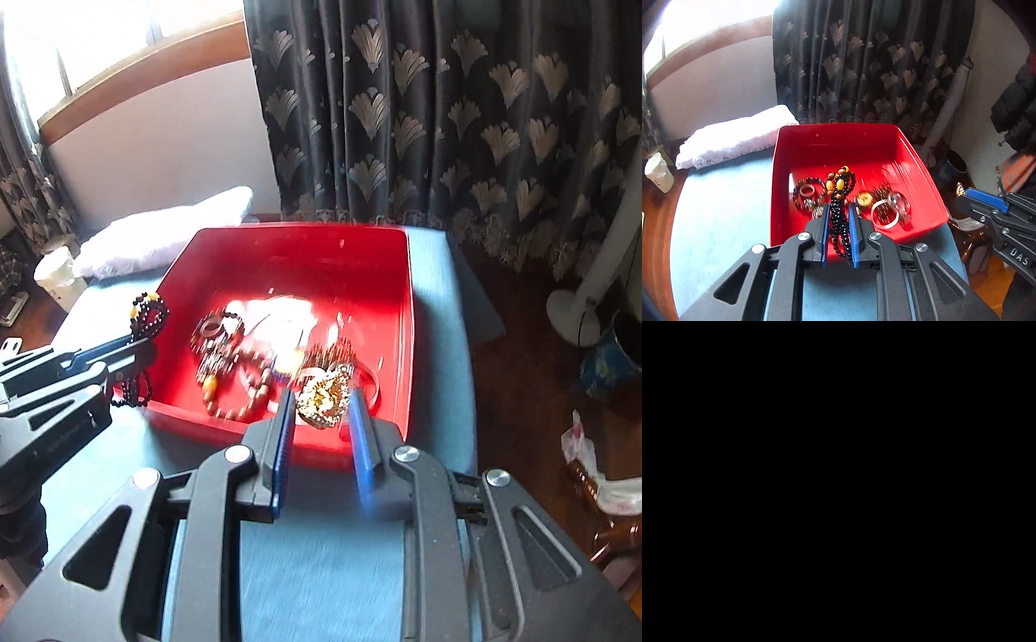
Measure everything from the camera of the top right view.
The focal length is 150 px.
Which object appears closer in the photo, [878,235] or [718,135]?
[878,235]

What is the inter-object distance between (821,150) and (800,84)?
1.850 ft

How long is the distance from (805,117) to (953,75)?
1.09m

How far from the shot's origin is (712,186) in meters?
0.23

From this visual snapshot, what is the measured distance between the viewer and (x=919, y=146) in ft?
3.83

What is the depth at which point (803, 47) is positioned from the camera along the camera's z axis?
0.53 metres

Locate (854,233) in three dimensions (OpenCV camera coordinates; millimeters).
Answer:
(9, 39, 82)

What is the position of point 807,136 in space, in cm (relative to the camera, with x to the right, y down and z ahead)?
(-6.2, -6.3, 28.8)

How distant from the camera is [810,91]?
724 mm

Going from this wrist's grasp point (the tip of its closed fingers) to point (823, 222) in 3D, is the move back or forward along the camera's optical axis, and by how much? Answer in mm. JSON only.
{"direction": "back", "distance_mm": 35}

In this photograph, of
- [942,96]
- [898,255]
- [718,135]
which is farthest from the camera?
[942,96]

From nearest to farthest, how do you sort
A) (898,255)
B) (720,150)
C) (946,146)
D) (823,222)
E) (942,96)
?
(898,255), (823,222), (720,150), (942,96), (946,146)

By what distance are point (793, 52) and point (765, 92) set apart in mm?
311

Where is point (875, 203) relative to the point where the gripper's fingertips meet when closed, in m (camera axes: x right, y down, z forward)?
(0.062, 0.025, 0.117)

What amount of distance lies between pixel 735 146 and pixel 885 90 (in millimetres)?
943

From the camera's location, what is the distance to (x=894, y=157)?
0.33m

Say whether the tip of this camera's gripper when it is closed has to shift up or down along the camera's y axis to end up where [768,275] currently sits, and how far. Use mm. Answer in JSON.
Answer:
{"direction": "down", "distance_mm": 21}

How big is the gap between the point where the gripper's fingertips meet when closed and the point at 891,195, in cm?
15.0

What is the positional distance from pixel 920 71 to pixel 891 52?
235 millimetres

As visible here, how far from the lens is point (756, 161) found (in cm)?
28.4

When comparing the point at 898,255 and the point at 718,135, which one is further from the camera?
the point at 718,135

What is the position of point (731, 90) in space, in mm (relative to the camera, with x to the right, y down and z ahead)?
(-701, -498, 695)

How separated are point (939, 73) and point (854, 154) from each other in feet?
3.15

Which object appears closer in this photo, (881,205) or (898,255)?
(898,255)

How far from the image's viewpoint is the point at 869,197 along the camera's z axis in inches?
9.97

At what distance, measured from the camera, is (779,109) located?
356 millimetres

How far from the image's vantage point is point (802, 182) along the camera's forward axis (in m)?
0.26
